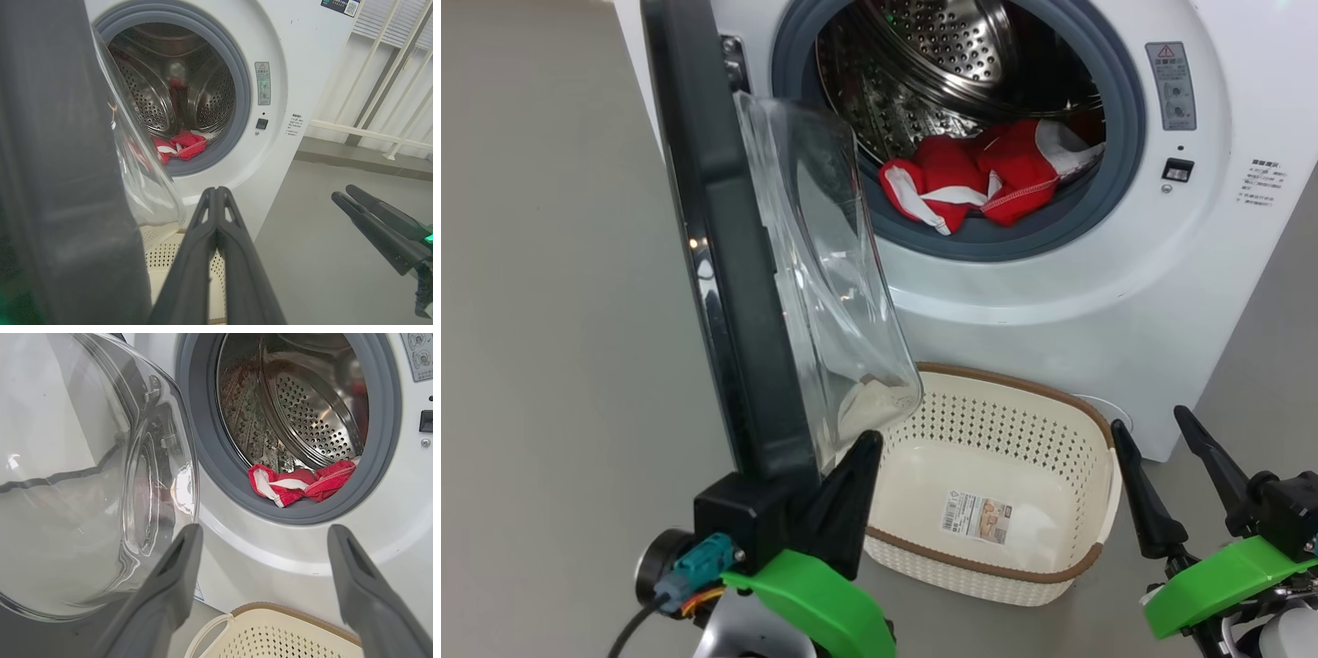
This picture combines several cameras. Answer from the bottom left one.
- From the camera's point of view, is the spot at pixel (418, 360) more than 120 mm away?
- Yes
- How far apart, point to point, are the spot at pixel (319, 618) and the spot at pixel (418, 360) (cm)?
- 39.8 cm
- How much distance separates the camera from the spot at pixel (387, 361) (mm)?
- 294 mm
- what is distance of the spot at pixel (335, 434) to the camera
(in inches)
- 29.1 in
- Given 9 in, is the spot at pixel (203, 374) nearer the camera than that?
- No
